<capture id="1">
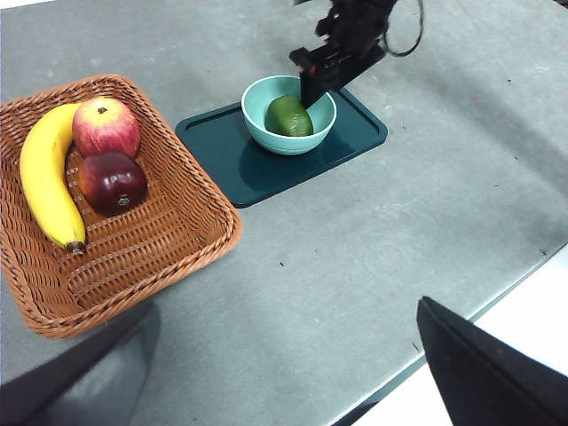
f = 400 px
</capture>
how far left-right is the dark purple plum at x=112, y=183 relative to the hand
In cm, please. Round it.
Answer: 18 to the left
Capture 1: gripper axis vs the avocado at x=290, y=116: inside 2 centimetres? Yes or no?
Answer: yes
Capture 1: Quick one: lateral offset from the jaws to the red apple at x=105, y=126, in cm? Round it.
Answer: 19 to the left
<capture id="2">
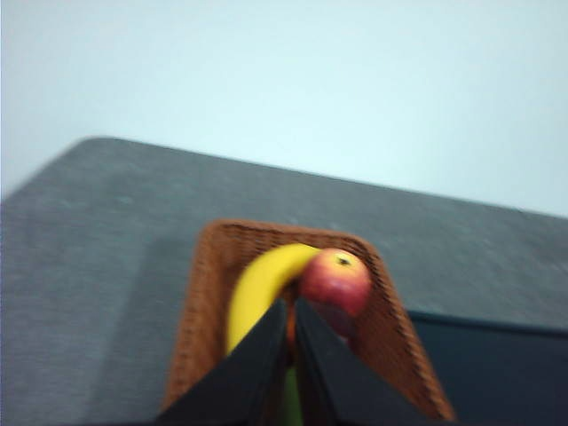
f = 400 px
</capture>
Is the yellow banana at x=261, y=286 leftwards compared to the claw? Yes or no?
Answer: yes
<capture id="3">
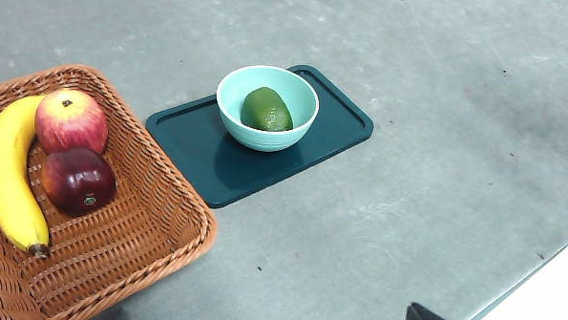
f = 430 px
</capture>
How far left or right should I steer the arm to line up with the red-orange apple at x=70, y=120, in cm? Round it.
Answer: 19 to the left
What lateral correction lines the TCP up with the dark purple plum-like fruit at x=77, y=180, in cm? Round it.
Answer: 18 to the left
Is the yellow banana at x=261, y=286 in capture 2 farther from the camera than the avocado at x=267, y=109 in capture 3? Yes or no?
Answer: no
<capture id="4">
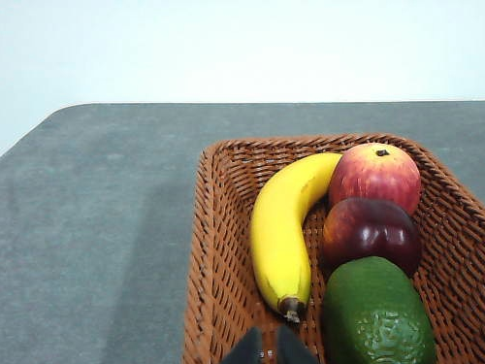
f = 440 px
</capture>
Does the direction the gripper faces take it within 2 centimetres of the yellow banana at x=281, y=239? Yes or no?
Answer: no
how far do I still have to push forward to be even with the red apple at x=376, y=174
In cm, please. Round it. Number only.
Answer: 20
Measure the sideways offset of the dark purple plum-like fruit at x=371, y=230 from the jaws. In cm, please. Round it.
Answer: 6 to the right
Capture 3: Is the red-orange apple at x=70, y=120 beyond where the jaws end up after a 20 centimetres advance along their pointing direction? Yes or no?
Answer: yes
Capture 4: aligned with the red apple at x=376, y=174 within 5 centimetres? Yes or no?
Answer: no
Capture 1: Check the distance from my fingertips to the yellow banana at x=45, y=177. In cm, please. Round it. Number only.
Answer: 38
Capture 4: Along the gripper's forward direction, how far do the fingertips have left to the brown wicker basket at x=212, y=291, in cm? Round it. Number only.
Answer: 10
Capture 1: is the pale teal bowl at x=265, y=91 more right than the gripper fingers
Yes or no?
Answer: no
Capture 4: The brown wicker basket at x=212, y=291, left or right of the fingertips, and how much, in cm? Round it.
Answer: 3 to the left
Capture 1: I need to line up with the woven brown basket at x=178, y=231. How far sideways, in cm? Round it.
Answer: 12 to the left
